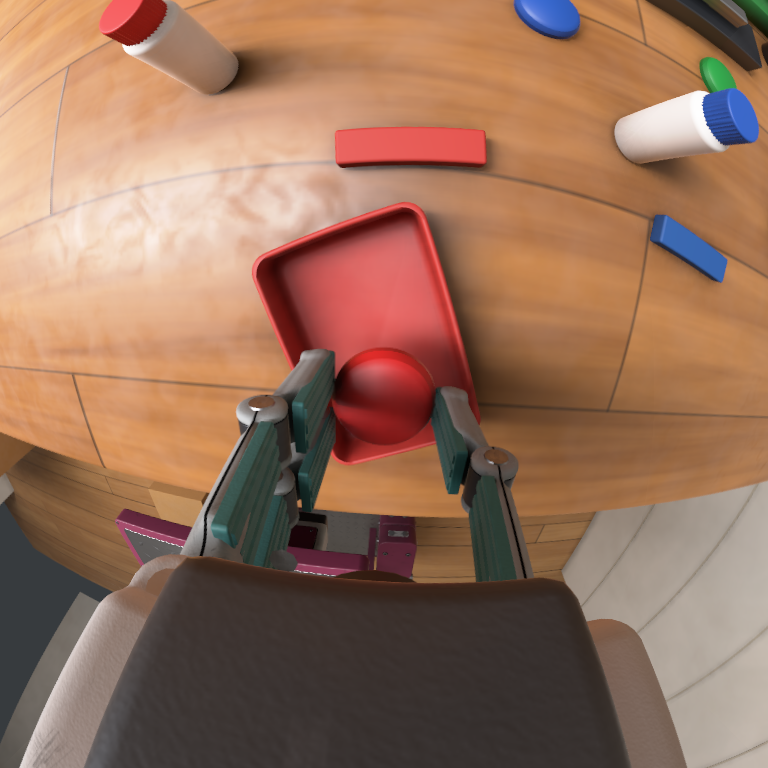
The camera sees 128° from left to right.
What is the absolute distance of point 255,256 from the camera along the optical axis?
182 millimetres

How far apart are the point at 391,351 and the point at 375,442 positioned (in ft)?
0.131

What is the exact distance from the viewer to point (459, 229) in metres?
0.173

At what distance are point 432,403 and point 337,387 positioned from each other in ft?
0.128

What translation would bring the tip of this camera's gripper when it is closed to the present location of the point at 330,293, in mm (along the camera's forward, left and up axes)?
(56, 30, 66)

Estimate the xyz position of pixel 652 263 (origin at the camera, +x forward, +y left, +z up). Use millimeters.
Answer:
(170, -179, 80)

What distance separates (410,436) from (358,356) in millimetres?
41

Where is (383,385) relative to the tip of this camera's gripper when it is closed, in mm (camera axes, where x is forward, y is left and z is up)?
(3, 0, 14)

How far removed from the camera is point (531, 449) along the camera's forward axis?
0.757ft

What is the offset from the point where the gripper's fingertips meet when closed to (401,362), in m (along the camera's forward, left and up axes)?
(0.001, -0.007, 0.023)

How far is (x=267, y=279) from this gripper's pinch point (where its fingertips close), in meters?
0.101

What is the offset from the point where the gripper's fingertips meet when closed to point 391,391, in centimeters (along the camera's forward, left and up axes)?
(0.4, -0.3, 1.2)

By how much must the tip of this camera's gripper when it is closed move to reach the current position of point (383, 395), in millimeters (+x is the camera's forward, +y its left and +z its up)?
(4, 0, 10)

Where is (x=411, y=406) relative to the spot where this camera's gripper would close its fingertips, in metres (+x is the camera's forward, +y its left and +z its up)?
(0.006, -0.011, 0.006)

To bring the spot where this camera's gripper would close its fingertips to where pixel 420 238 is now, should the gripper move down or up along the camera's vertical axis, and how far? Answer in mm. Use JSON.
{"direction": "up", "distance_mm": 92}

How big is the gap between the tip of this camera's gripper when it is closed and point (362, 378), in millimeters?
19

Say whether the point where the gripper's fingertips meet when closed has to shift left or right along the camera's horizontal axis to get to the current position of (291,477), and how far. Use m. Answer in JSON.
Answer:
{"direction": "left", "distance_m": 0.029}

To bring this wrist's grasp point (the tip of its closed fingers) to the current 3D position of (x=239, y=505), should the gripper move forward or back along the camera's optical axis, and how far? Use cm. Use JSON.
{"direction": "back", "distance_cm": 7.3}

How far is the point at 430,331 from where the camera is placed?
195mm

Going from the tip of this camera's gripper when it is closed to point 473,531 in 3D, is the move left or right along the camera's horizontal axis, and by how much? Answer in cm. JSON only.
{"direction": "right", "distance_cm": 2.5}
